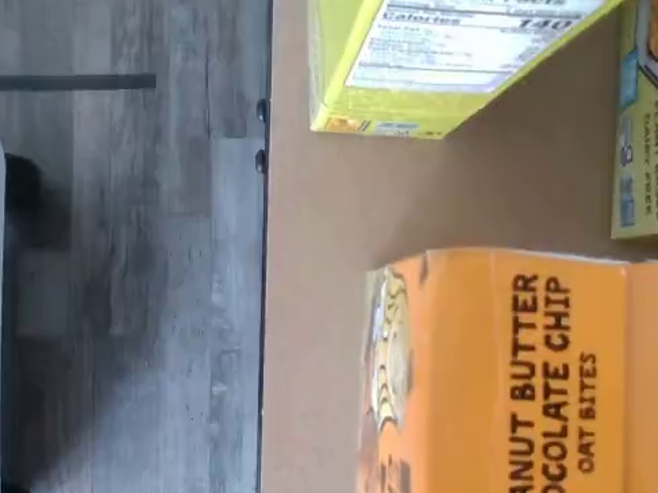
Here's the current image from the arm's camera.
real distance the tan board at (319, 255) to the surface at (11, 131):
83.6cm.
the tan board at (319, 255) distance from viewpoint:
29.5cm.
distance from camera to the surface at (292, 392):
29.1cm.
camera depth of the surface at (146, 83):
102.6cm.
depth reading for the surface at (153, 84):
102.7cm.
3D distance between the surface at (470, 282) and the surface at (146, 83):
93.9cm.
